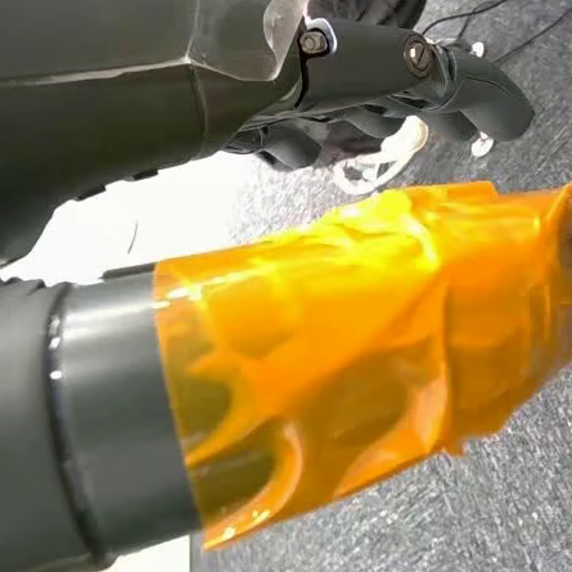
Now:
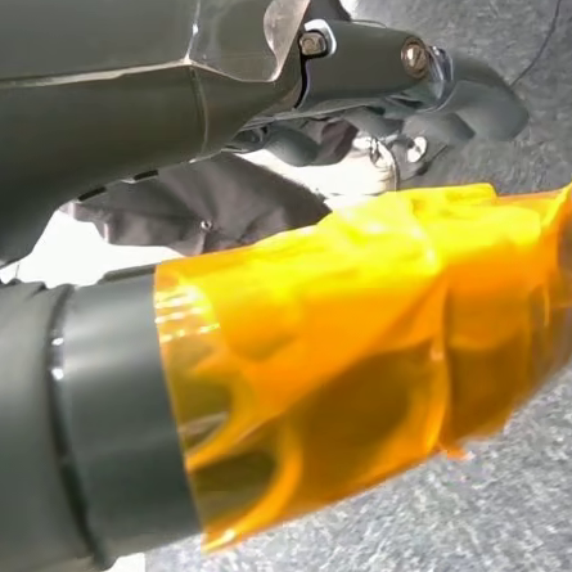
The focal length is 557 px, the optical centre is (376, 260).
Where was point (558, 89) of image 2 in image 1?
out of view
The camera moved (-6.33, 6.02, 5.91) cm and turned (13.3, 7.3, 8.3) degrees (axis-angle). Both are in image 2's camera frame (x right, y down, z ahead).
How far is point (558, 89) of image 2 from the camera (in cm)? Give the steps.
Match in image 1: out of view, so can't triangulate
Estimated depth ≈ 77.6 cm
